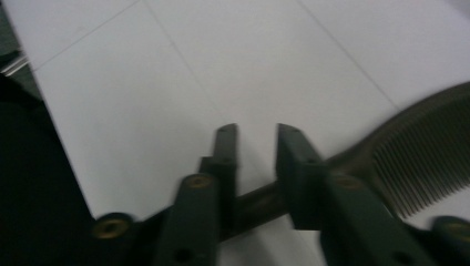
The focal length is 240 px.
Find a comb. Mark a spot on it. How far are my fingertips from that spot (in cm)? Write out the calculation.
Where the fingertips would meet: pixel (253, 146), depth ≈ 11.2 cm
Comb: pixel (410, 160), depth ≈ 13.1 cm
Forward = object depth - fingertip depth = 13.1 - 11.2 = 1.9 cm
Right of the fingertips ≈ 8.7 cm
Down from the fingertips ≈ 0.9 cm
Total distance = √(forward² + right² + down²) = √(1.9² + 8.7² + 0.9²) = 9.0 cm
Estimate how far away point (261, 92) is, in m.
0.16
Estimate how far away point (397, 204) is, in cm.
12.9
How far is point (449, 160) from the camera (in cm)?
13.0
